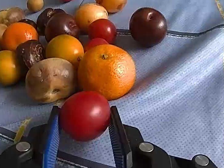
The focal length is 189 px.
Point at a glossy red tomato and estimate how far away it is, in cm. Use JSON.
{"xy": [84, 119], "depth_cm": 10.6}
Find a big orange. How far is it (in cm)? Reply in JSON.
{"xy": [106, 71], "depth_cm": 13.7}
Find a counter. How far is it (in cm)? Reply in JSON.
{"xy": [190, 70], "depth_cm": 14.9}
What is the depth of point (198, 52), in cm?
15.4
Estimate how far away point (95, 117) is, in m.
0.108
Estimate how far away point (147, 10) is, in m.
0.179
